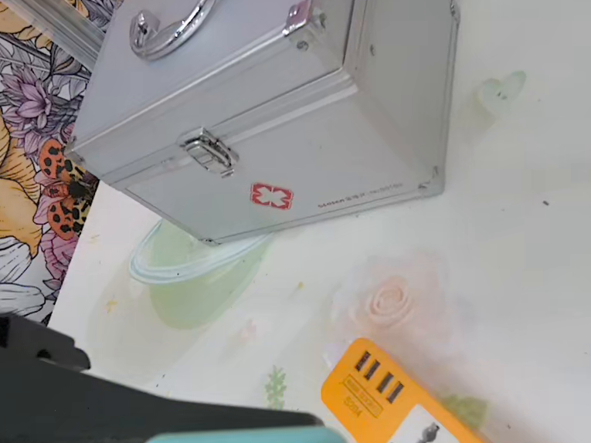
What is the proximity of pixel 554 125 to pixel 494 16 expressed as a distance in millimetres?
118

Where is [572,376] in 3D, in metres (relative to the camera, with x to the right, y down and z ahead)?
(0.151, 0.080, 0.276)

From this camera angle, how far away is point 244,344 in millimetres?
447

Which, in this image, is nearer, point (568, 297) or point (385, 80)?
point (568, 297)

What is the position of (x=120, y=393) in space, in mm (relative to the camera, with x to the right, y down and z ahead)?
(-43, 40, 121)

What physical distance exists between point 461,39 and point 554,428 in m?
0.295

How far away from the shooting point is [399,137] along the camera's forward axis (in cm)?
35.1

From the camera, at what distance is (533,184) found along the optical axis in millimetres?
346

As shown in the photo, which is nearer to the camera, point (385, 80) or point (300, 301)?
point (385, 80)

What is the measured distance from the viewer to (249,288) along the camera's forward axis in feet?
1.553

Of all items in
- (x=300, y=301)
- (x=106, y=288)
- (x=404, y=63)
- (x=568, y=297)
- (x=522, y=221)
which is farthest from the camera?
(x=106, y=288)

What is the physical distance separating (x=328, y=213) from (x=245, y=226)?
0.090 m

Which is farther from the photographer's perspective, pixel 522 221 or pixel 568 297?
pixel 522 221

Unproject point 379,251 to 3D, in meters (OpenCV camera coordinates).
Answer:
(0.064, 0.024, 0.398)

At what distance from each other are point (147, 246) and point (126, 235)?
6.3cm

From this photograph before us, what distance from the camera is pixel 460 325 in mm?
330

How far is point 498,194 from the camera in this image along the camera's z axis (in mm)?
357

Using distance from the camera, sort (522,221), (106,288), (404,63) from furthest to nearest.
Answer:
(106,288) > (404,63) > (522,221)

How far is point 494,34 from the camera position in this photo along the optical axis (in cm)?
42.4

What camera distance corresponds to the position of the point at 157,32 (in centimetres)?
39.6

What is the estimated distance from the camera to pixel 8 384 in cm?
11.8

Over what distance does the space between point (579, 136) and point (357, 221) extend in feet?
0.535

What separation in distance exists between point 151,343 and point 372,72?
352 mm
